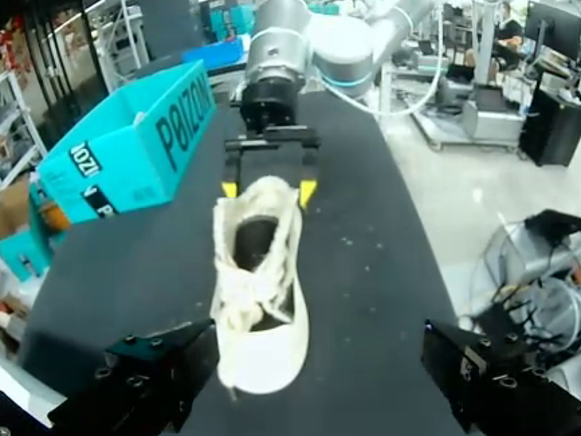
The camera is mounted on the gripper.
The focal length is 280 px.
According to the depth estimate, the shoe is 0.233 m from the camera.
